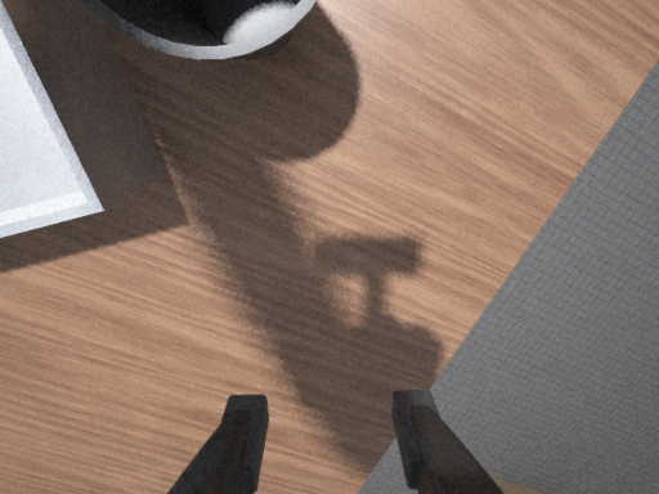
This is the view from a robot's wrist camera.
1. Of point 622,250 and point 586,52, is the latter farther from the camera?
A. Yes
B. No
B
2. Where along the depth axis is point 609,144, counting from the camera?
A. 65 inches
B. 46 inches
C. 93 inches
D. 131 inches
B
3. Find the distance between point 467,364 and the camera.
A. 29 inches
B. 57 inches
B
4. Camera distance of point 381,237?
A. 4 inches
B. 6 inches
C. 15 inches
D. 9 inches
D
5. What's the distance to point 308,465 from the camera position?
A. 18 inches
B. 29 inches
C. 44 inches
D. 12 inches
D
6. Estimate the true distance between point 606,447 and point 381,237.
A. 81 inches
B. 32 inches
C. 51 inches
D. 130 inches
A
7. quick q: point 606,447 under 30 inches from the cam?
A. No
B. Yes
A
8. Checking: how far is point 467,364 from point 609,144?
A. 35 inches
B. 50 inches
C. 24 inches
A
